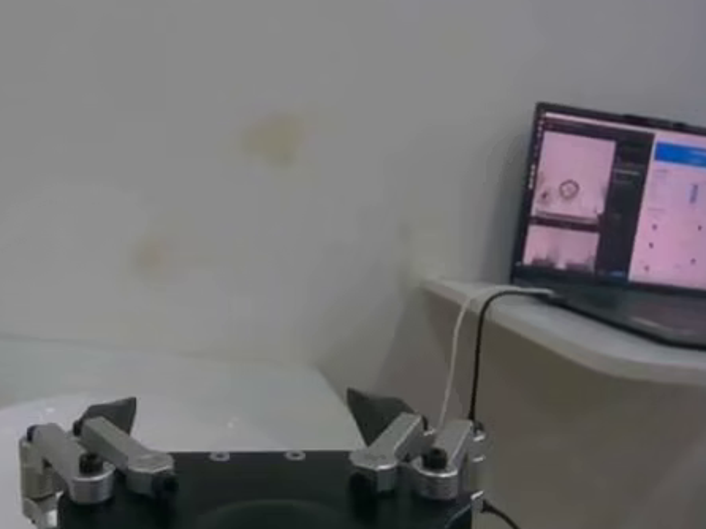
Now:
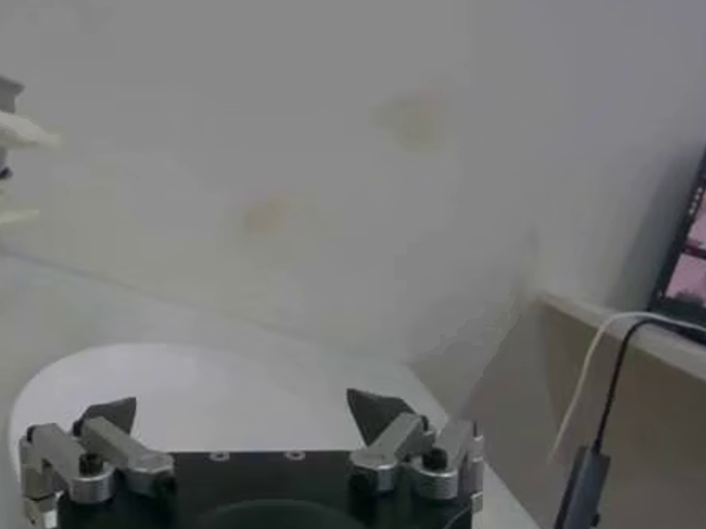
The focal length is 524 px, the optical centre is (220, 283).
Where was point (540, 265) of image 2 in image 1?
[415, 254]
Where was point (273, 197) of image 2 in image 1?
[159, 231]
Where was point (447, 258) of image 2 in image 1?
[331, 262]
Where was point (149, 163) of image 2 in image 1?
[35, 218]
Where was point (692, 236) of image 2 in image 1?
[535, 208]
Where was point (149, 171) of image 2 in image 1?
[37, 226]
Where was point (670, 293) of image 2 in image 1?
[526, 261]
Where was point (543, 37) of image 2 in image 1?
[376, 51]
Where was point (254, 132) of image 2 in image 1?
[130, 174]
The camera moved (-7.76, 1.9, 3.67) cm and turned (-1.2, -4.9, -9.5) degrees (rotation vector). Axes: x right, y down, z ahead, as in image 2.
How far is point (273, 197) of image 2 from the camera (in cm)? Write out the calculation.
In image 1: (159, 231)
Lens distortion: small
Without the rotation = (159, 231) rotated by (1.2, 4.9, 9.5) degrees = (214, 215)
Disparity in x = 214 - 273 = -59 px
Pixels from centre = 214 - 220 = -6 px
Depth = (focal length * move right - pixels from centre * move ahead) / disparity = (524 * (-7.76) - (-6) * 3.67) / (-59) = (-4066.24 - (-22.02)) / (-59) = -4044.22 / (-59) = 68.5 cm
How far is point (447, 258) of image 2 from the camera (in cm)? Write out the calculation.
In image 1: (331, 262)
Lens distortion: small
Without the rotation = (331, 262) rotated by (1.2, 4.9, 9.5) degrees = (382, 273)
Disparity in x = 382 - 447 = -65 px
Pixels from centre = 382 - 220 = 162 px
Depth = (focal length * move right - pixels from centre * move ahead) / disparity = (524 * (-7.76) - 162 * 3.67) / (-65) = (-4066.24 - 594.54) / (-65) = -4660.78 / (-65) = 71.7 cm
